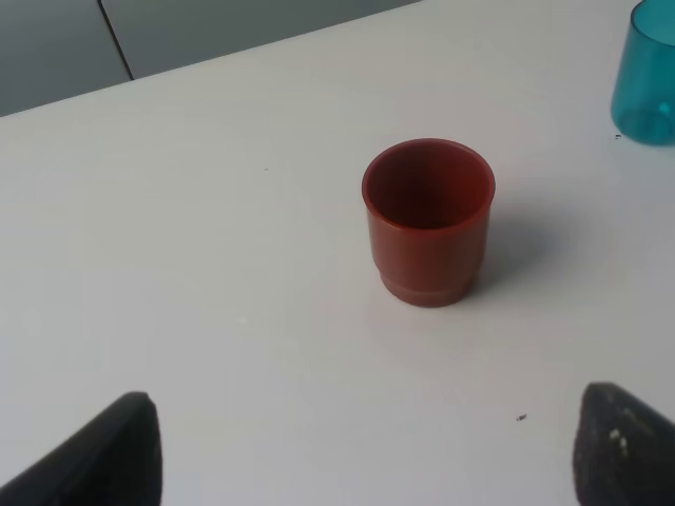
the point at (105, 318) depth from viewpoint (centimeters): 45.0
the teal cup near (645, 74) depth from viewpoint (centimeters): 46.0
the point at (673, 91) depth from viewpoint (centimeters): 46.0
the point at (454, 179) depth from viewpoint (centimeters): 41.7
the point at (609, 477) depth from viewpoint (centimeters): 9.9
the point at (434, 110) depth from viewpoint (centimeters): 55.5
